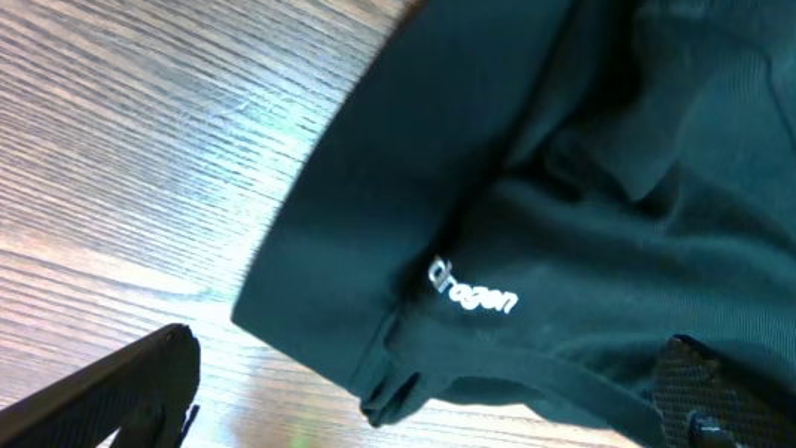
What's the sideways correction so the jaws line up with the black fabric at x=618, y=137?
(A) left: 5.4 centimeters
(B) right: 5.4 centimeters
(B) right: 5.4 centimeters
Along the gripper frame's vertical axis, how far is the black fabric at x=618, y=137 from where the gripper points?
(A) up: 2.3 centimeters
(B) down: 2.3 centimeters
(A) up: 2.3 centimeters
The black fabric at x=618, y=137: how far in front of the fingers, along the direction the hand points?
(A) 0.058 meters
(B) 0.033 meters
(A) 0.058 meters
